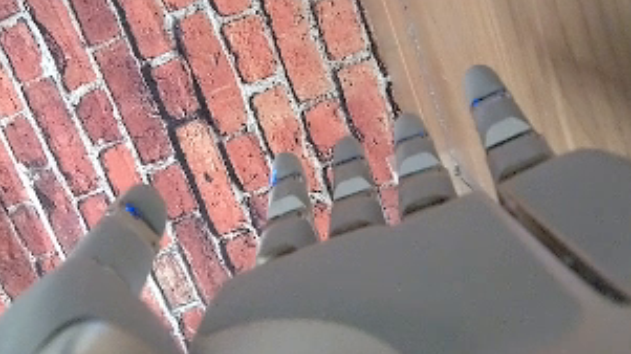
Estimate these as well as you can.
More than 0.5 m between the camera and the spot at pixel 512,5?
No
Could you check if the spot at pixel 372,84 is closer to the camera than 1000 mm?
Yes
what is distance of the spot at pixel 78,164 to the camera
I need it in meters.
0.742 m
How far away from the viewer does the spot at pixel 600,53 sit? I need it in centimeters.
15.4 cm
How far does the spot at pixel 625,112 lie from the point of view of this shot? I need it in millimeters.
154 mm
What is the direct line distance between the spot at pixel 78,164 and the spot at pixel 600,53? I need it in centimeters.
76.0 cm
